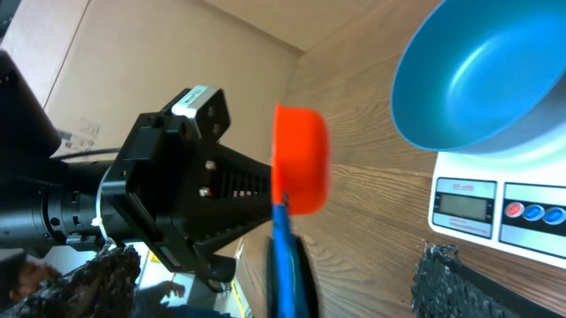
If the hand keeps moving straight where it points, how far until the fingertips are level with the white scale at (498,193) (centimetres)?
16.0 cm

What side-to-side motion aligns the claw with the blue bowl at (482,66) (centimetres)?
right: 21.0 cm

how far in front of the tool tip is the blue bowl, along the approach
Use centimetres.
24.1 cm

Where is the white scale left-right relative to the gripper fingers, and how far (centimetres)?
right: 20.4 cm

